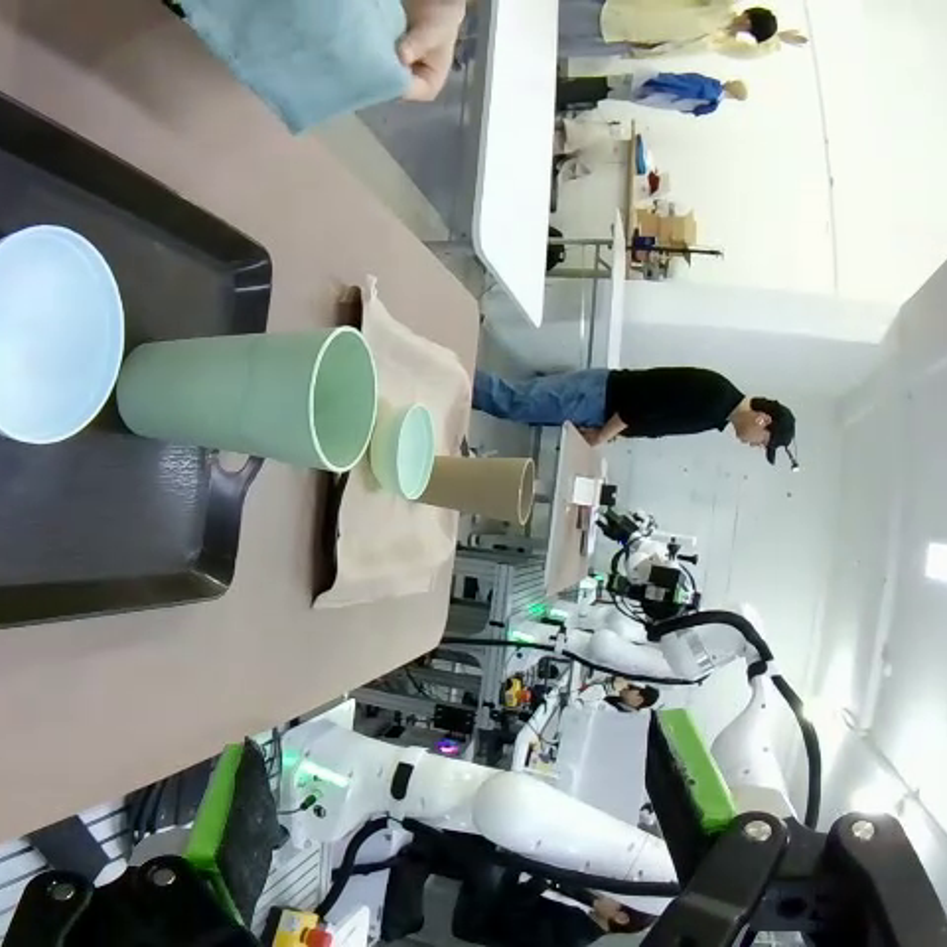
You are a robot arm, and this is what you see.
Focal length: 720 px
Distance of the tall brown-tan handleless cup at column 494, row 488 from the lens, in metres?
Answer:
0.899 m from the camera.
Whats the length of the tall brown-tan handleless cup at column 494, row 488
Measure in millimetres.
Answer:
133 mm end to end.
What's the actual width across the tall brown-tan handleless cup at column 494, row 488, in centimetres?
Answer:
The tall brown-tan handleless cup at column 494, row 488: about 7.1 cm.
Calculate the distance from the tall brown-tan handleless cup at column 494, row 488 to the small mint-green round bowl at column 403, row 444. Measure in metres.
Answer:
It comes to 0.139 m.
